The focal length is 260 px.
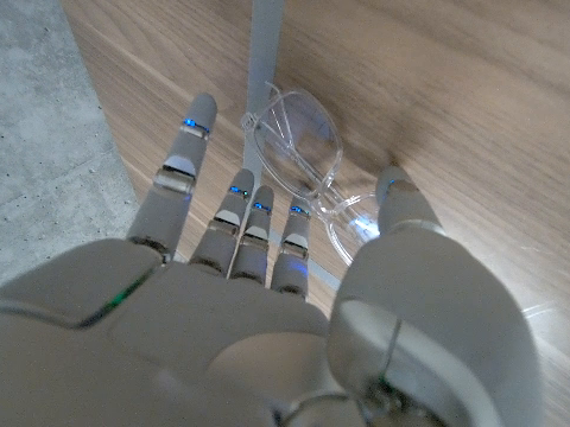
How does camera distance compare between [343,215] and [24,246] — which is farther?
[24,246]

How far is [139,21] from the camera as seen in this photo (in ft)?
0.666

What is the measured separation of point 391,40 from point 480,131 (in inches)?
2.10

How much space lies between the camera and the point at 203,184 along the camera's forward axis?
0.286m

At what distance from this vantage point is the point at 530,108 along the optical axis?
0.323 ft

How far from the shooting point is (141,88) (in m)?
0.253

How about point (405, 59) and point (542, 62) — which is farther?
point (405, 59)

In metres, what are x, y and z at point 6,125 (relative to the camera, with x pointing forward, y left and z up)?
(0.270, 0.269, 0.079)

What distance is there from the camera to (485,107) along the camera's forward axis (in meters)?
0.107

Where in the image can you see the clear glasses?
(302,140)

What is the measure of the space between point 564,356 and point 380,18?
0.202 meters

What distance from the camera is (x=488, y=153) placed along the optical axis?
11.5 cm

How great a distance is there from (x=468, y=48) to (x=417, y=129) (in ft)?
0.115

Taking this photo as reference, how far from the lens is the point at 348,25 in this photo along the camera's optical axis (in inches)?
4.75

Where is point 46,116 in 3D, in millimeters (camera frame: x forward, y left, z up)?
(293, 252, 95)

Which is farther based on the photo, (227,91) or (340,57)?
(227,91)

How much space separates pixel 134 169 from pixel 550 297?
1.448ft

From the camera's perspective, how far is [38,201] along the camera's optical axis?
13.10 inches
